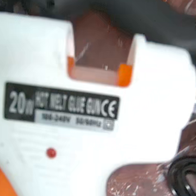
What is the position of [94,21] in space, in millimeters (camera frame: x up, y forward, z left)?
(58, 222, 3)

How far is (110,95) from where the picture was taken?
0.067 meters

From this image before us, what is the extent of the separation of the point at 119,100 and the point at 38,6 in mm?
146

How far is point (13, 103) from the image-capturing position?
0.215ft

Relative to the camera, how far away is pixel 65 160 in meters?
0.067

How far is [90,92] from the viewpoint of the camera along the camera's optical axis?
6.6 centimetres

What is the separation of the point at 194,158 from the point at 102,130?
14.4cm

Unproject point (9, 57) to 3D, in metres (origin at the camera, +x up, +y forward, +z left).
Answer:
(0.009, 0.066, 0.023)

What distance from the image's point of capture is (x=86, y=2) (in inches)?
7.65

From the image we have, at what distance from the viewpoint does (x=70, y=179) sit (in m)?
0.068

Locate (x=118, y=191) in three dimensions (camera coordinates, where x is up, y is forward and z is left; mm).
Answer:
(-69, 200, -15)

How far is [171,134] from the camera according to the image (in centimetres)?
7.0

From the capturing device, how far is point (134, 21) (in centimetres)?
18.9

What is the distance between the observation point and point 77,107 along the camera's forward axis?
0.217ft

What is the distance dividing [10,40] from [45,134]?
2.4 cm

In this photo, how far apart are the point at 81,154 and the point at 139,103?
0.064 ft
